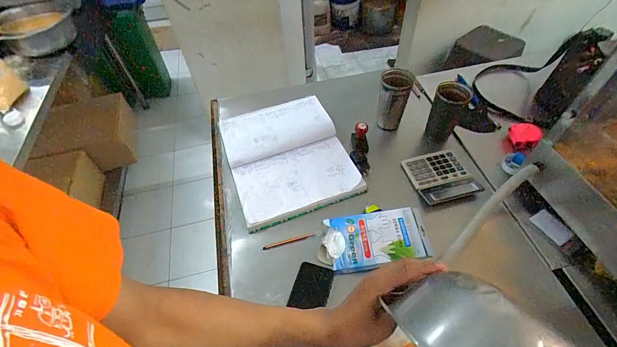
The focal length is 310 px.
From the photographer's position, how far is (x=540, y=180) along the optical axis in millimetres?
690

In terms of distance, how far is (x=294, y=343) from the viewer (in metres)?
0.395

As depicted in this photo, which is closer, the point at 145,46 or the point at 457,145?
the point at 457,145

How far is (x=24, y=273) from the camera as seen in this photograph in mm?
215

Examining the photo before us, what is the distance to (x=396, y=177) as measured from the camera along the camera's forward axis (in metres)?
0.785

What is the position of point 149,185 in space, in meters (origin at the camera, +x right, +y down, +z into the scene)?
(-1.003, 0.075, 1.952)

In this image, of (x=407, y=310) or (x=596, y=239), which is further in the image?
(x=596, y=239)

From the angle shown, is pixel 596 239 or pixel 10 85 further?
pixel 10 85

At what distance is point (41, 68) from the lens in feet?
4.741

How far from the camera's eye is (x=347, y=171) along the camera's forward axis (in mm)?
797

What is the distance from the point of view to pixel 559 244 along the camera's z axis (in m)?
0.681

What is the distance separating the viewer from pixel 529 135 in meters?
0.801

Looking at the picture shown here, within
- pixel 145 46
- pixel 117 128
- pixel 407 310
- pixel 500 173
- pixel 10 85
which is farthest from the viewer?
pixel 117 128

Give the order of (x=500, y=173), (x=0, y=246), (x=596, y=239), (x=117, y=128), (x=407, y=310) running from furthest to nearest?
(x=117, y=128) > (x=500, y=173) > (x=596, y=239) > (x=407, y=310) > (x=0, y=246)

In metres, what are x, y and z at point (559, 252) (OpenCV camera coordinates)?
(0.548, 0.174, 0.677)

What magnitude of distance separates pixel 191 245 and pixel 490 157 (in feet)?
4.816

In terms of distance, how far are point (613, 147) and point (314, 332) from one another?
681mm

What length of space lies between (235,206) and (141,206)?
136.5 cm

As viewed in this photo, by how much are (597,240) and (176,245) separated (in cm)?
167.3

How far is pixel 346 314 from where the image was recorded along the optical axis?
39.4cm

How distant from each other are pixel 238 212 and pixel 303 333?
0.416 meters

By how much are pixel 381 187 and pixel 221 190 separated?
414mm

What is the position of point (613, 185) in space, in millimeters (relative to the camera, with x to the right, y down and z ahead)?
(613, 24, 622)
